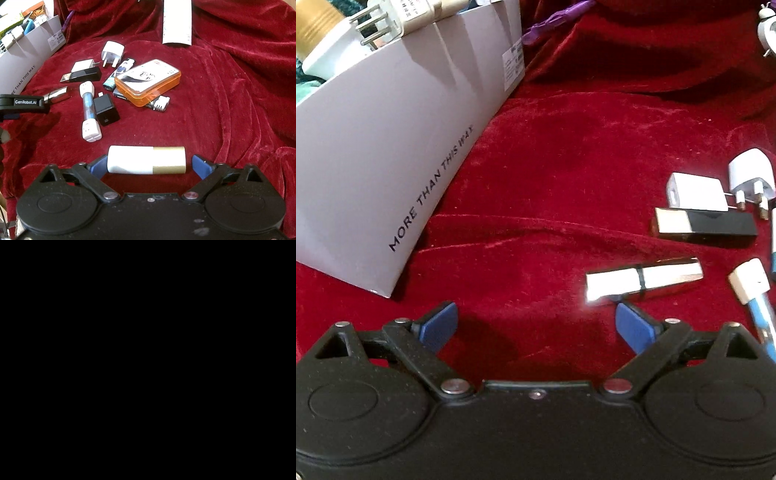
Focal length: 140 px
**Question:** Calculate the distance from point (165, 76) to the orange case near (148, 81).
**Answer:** 2.5 cm

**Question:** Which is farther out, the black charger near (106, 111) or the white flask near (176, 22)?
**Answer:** the white flask

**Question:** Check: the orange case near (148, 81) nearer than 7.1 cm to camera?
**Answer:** no

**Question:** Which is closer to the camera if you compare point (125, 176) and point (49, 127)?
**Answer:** point (125, 176)

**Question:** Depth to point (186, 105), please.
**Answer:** 18.1 cm

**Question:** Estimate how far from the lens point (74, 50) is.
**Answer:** 28.0 cm

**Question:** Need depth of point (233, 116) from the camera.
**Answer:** 15.6 cm

